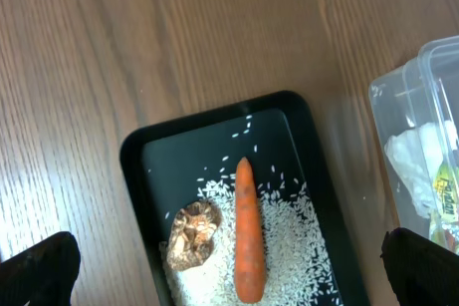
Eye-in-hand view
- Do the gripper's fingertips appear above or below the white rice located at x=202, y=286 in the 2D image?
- Above
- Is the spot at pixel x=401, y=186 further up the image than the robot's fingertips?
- Yes
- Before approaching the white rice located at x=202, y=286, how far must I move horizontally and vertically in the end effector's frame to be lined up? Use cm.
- Left: 2.8 cm, down: 19.9 cm
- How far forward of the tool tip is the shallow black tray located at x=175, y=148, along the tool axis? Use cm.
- 21.4 cm
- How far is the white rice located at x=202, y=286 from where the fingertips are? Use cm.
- 24.8 cm
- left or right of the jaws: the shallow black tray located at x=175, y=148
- Left
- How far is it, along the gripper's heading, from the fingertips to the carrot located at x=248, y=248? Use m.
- 0.157 m
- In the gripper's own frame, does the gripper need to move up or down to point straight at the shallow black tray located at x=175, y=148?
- Down
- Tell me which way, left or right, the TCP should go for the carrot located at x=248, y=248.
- Right
